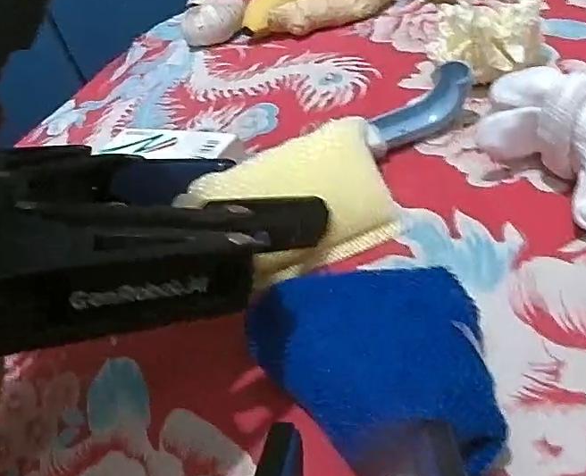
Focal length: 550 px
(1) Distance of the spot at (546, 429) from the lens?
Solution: From the look of it, the spot at (546, 429) is 138 mm from the camera.
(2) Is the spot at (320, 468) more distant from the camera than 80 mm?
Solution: Yes.
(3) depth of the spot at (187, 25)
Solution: From the viewpoint of this photo, the spot at (187, 25) is 414 mm away.
